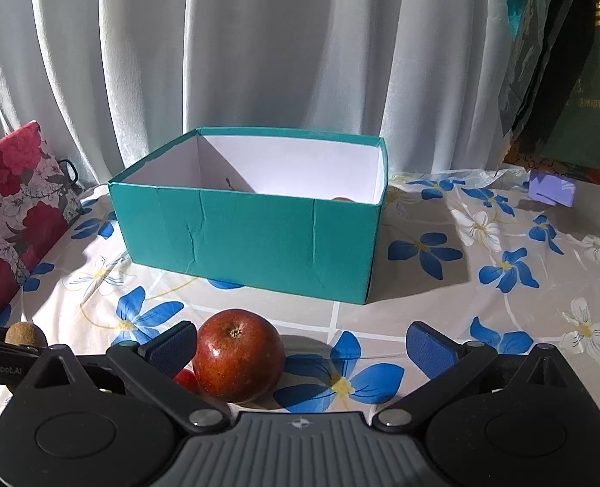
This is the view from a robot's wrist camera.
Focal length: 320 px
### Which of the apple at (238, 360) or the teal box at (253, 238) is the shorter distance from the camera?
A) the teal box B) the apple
B

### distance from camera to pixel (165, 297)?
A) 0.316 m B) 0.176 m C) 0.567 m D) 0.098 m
A

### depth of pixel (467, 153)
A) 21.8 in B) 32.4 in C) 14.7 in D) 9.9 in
A

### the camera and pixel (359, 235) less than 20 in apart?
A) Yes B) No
A

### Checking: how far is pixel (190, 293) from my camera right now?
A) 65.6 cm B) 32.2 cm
B

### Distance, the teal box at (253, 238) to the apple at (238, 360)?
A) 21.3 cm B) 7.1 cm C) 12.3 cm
C

